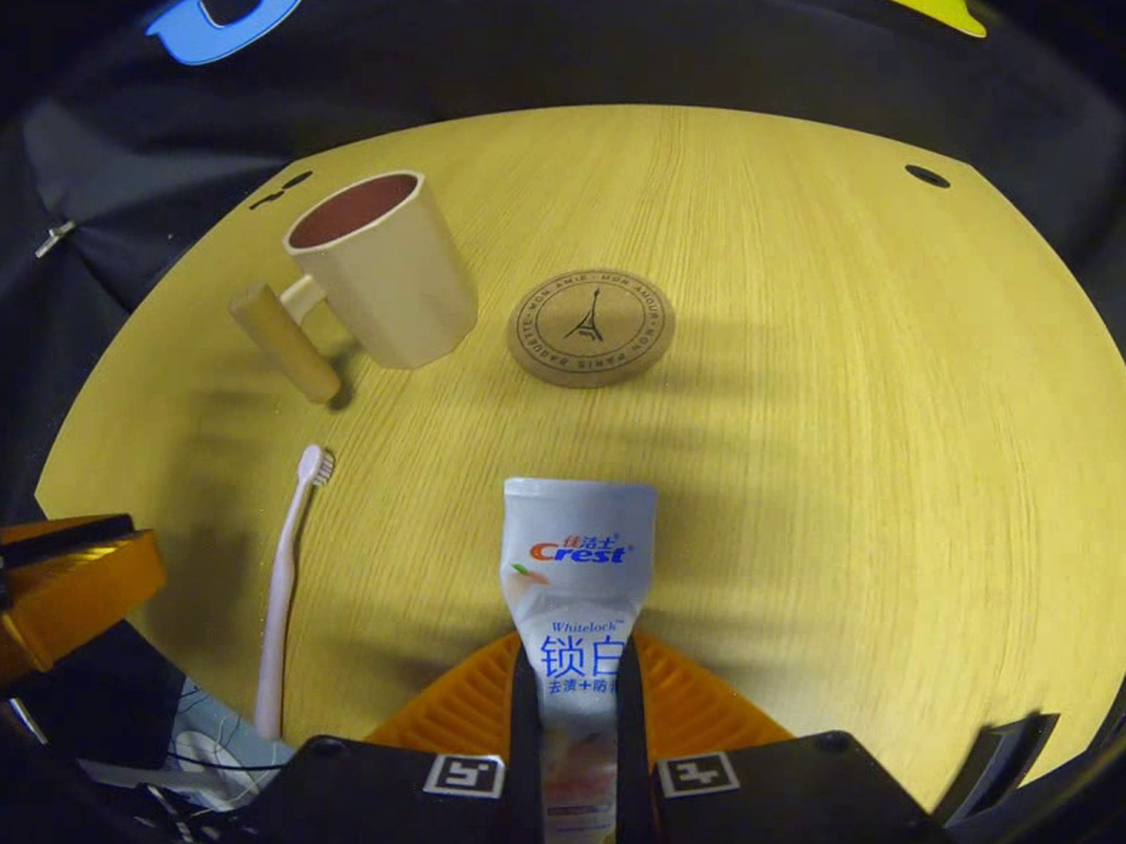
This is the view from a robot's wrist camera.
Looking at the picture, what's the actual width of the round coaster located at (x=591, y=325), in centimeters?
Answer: around 9.5 cm
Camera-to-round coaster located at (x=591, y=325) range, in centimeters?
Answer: around 25.5 cm
